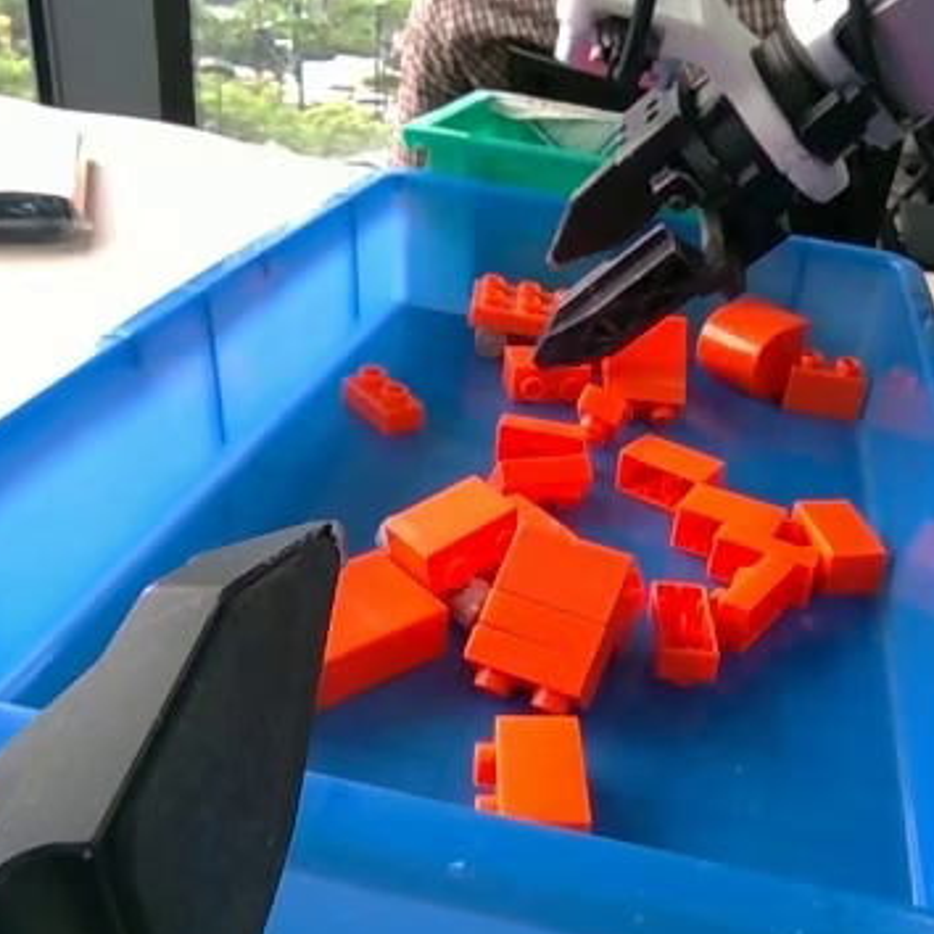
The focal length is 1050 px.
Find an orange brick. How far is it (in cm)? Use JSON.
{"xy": [529, 766], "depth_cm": 20.3}
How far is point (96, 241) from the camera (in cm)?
47.8
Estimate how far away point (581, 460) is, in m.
0.31
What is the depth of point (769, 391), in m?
0.41
